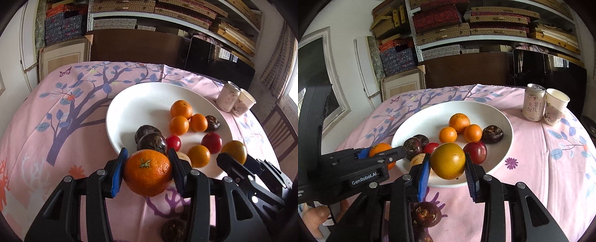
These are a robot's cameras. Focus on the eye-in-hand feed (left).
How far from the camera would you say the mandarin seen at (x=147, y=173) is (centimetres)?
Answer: Roughly 8.2 centimetres.
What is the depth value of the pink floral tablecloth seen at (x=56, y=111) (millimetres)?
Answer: The depth is 205 millimetres.
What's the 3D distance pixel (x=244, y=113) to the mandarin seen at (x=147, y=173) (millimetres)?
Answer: 395 millimetres
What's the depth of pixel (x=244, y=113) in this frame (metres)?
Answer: It's about 0.288 metres away.
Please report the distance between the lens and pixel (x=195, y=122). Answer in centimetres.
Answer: It's about 20.9 centimetres away.
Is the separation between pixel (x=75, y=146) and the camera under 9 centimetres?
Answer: No
